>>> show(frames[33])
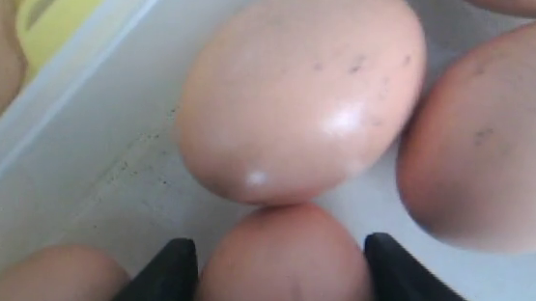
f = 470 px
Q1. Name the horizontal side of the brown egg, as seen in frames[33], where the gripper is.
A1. left

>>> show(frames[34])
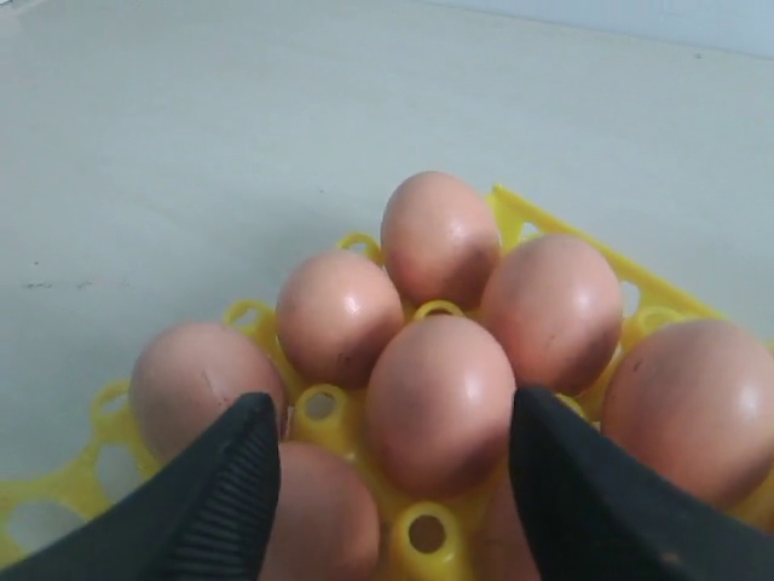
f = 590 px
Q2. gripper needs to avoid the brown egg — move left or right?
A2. left

